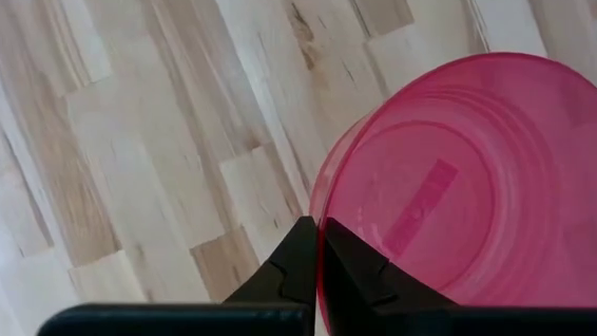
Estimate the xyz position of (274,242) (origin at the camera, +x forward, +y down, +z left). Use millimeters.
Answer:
(253, 56, 18)

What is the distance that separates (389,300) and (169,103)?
0.23 metres

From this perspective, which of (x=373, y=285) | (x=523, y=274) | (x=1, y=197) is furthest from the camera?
(x=1, y=197)

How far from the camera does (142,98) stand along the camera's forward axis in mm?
245

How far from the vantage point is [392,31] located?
261 mm

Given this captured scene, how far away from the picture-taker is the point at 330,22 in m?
0.26

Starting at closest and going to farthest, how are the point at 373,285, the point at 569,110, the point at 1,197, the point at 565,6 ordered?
the point at 373,285 → the point at 569,110 → the point at 1,197 → the point at 565,6

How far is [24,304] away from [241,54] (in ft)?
0.79

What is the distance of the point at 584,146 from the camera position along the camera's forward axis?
12.5cm

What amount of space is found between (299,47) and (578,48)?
219mm

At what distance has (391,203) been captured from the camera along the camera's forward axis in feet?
0.47

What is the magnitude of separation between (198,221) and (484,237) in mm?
183

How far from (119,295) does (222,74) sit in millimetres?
179

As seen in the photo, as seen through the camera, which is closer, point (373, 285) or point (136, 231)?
point (373, 285)

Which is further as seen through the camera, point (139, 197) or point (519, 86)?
point (139, 197)

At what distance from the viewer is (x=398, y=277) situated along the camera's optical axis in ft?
0.22

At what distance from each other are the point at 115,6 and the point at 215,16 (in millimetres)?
72

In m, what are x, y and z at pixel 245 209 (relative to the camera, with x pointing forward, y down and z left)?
(0.251, 0.031, 0.040)

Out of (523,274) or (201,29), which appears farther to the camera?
(201,29)

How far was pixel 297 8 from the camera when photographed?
0.837 ft

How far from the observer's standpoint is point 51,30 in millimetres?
239

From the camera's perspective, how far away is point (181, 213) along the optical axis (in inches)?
9.72

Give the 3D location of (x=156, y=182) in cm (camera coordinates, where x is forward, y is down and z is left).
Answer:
(24.5, 1.0, 10.4)
